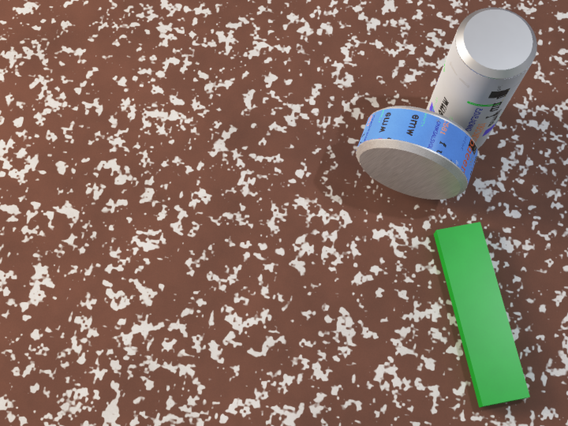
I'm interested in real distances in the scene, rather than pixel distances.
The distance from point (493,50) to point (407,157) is 93 millimetres.
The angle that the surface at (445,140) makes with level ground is 21°.
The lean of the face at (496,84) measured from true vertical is 0°.
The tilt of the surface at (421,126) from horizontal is 6°.
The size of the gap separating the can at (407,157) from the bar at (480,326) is 22 millimetres.
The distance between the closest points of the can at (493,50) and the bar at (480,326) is 59 millimetres.
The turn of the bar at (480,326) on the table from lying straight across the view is 79°.
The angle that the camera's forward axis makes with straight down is 19°.
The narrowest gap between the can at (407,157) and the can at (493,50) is 10 millimetres.
